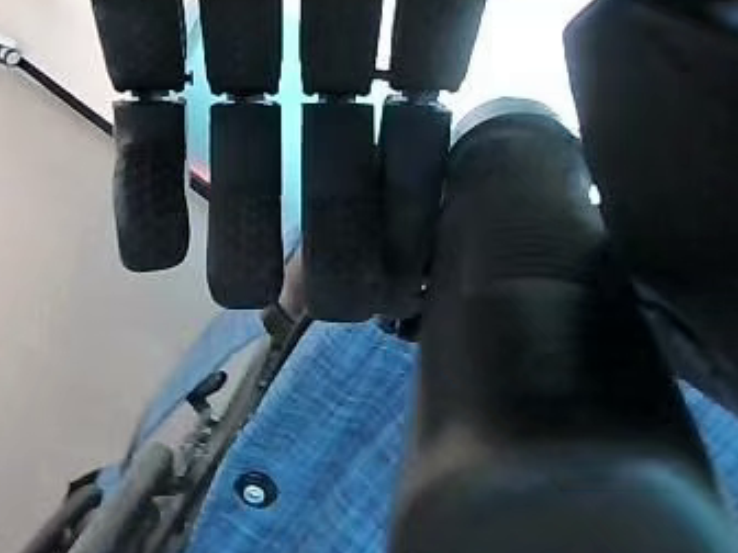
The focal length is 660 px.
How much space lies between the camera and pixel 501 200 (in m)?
0.10

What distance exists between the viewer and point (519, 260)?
86 millimetres

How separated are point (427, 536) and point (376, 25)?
0.07 m

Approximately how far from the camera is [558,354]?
72 mm

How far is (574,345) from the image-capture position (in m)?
0.07

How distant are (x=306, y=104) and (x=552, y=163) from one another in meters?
0.04

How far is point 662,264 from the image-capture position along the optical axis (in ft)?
0.25

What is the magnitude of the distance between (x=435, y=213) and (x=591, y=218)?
0.03m

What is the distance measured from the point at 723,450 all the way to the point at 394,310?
0.12 m

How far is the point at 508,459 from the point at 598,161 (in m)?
0.03

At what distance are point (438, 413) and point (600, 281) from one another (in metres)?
0.03

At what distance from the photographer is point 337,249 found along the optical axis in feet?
0.36

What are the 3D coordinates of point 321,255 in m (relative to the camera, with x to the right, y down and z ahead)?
(-0.008, -0.004, 0.110)

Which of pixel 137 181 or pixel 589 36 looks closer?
pixel 589 36

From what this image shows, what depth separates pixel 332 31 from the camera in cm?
9.4

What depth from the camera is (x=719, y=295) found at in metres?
0.07

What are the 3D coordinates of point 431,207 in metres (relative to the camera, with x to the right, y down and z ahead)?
(0.010, -0.011, 0.109)

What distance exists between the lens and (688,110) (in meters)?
0.06

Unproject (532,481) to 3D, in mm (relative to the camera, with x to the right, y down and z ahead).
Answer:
(15, 18, 65)
